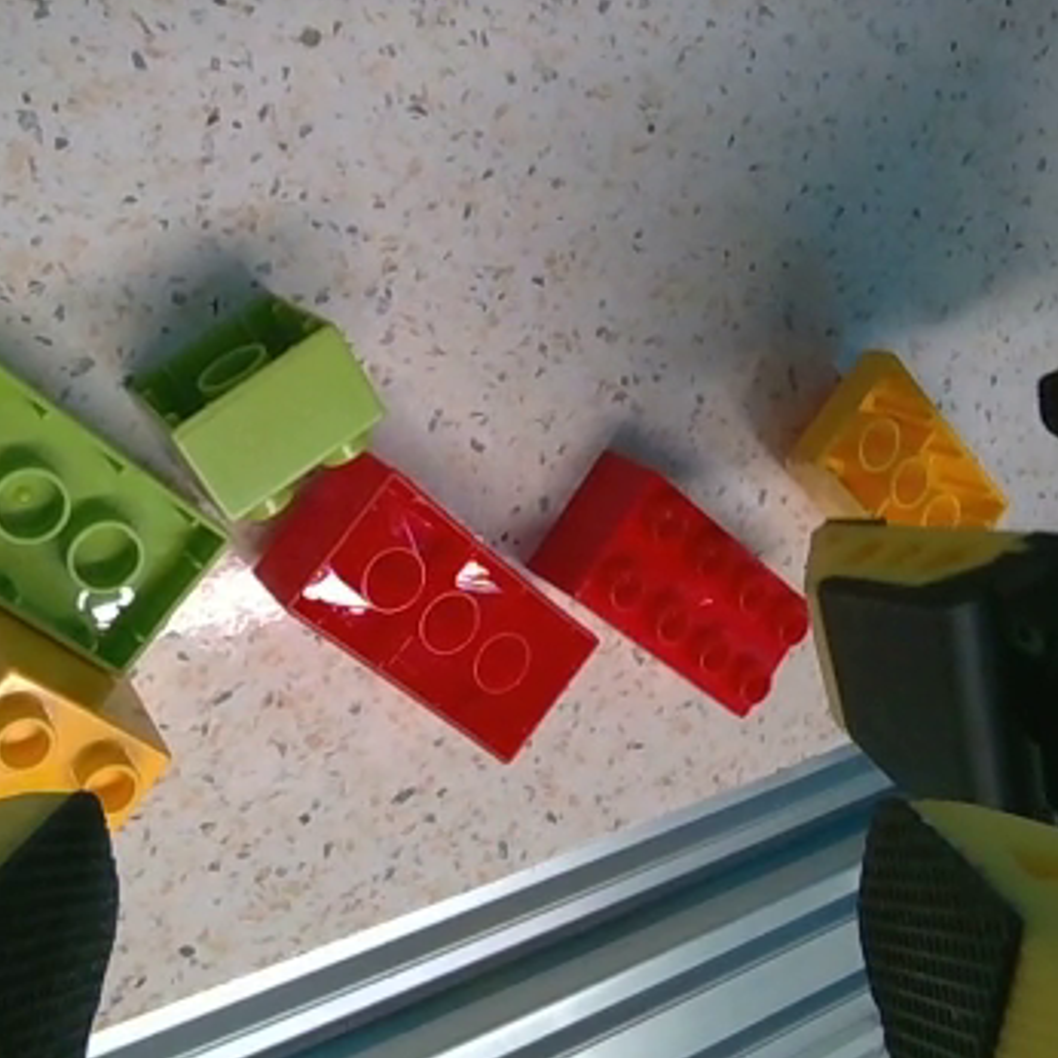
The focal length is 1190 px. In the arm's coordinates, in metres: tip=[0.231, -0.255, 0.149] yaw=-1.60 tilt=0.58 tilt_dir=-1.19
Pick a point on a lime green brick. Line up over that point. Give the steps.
Lime green brick: at (13, 490)
Where the gripper would land: (103, 462)
Error right in the image ≈ -0.015 m
Error up in the image ≈ -0.002 m
Image right, in the arm's axes = (cos(yaw), sin(yaw)) = (cos(-1.60), sin(-1.60)) = (-0.029, -1.000)
Image up, in the arm's axes = (-sin(yaw), cos(yaw)) = (1.000, -0.029)
Move = error right · image right + error up · image up = -0.015 · (-0.029, -1.000) + (-0.002) · (1.000, -0.029) = (-0.002, 0.015) m
Target = tip + move = (0.231, -0.255) + (-0.002, 0.015) = (0.229, -0.240) m
Length of the move = √((-0.002)² + 0.015²) = 0.015 m
Lined up before the move (within 0.02 m)? 0.015 < 0.02, so yes
